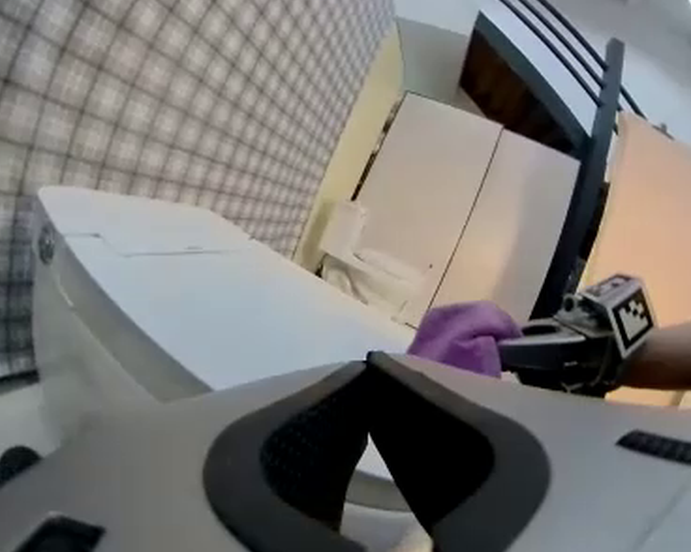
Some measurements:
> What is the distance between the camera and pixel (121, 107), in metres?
Pixel (121, 107) sits about 0.401 metres away.
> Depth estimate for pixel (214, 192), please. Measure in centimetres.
Close to 77.9 centimetres.
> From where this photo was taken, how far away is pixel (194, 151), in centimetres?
62.8 centimetres.
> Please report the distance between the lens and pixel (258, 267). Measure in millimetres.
Pixel (258, 267) sits about 474 millimetres away.
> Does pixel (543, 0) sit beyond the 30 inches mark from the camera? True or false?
true
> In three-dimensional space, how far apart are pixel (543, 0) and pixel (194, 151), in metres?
Around 3.541 metres, point to point.
